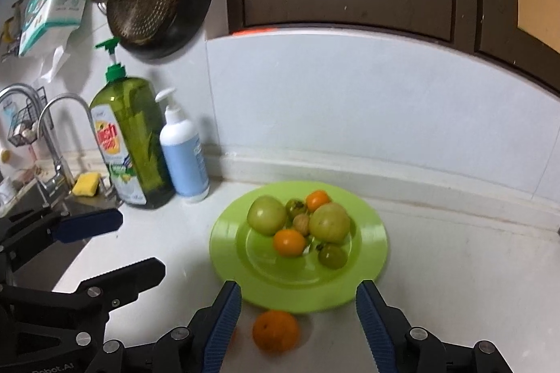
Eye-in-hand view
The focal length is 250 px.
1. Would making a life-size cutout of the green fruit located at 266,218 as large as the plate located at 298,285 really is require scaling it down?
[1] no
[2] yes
1
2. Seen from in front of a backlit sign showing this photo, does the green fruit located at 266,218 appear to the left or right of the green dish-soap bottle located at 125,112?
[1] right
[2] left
1
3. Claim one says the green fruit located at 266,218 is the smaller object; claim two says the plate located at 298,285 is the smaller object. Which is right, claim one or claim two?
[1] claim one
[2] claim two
1
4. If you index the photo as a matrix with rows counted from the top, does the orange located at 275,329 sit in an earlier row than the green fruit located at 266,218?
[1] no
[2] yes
1
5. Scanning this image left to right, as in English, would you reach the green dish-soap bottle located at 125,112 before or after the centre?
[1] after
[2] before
2
